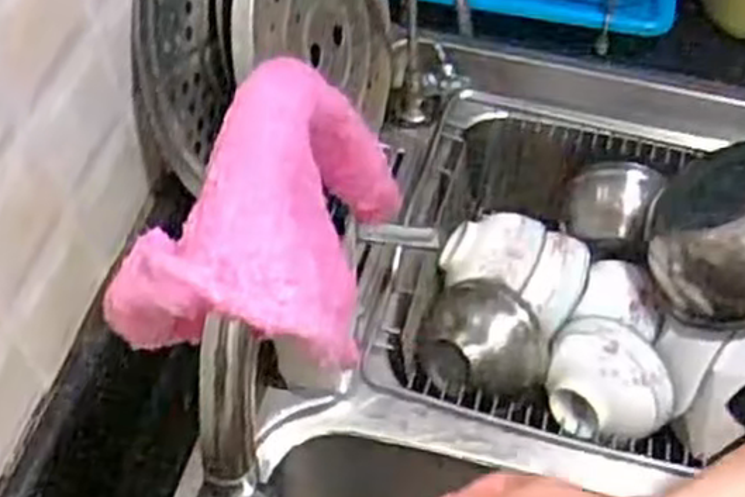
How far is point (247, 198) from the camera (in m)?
0.379
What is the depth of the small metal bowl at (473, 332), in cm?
79.5
